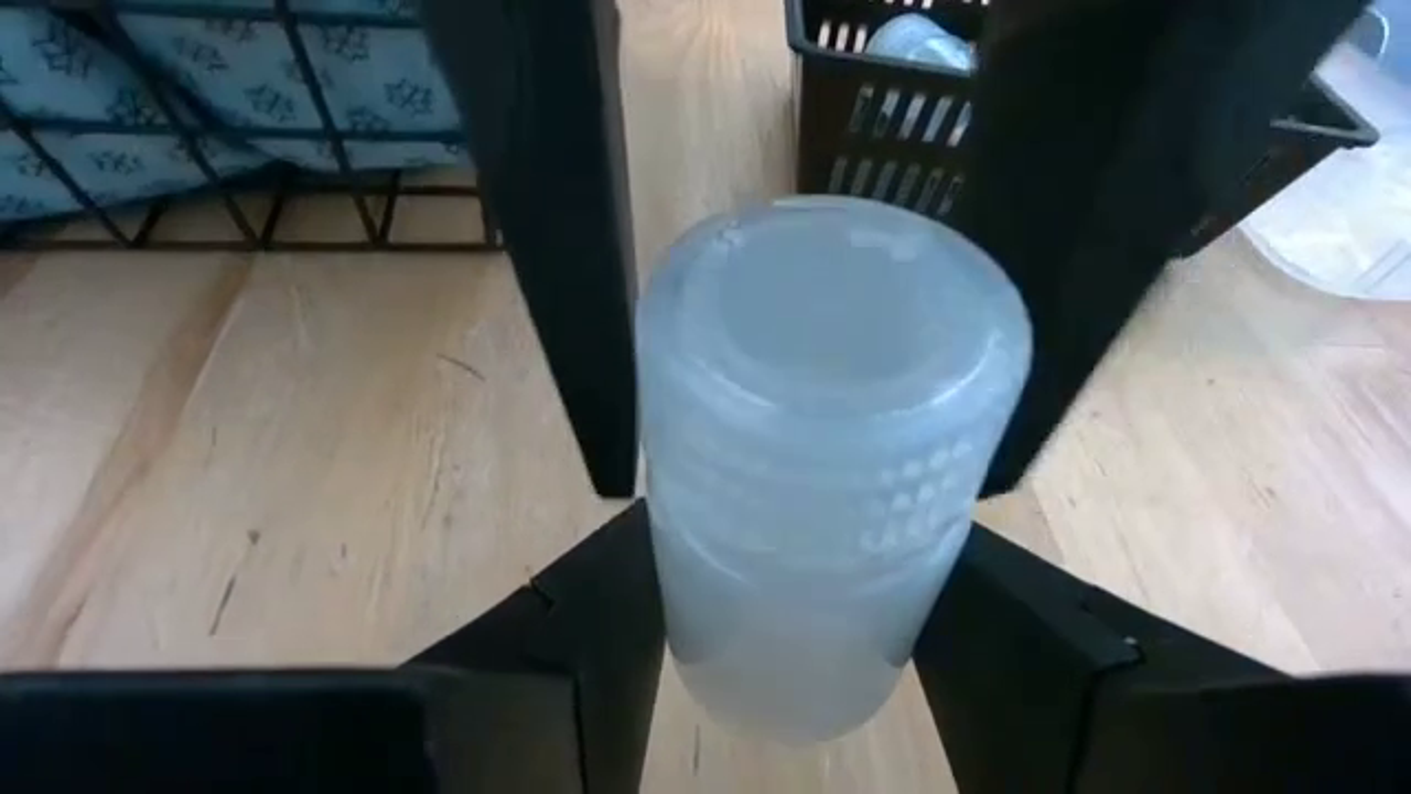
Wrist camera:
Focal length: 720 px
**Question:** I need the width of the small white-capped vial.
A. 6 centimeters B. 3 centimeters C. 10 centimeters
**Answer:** B. 3 centimeters

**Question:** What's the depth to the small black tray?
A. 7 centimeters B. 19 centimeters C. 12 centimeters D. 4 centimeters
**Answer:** B. 19 centimeters

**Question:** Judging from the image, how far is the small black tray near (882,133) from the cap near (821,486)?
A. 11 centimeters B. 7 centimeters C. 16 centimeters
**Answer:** C. 16 centimeters

